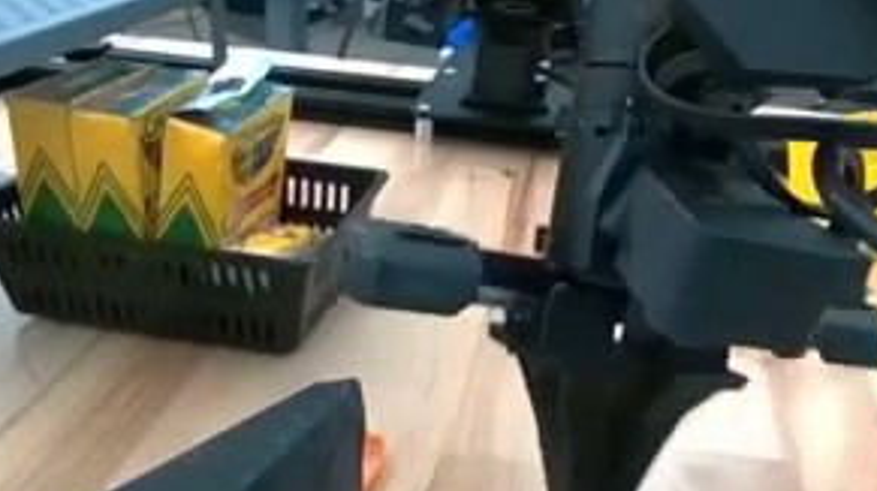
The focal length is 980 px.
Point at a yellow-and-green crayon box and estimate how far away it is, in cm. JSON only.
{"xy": [221, 200], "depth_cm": 40.1}
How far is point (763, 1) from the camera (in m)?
0.218
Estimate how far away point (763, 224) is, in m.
0.255
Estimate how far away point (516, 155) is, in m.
0.689
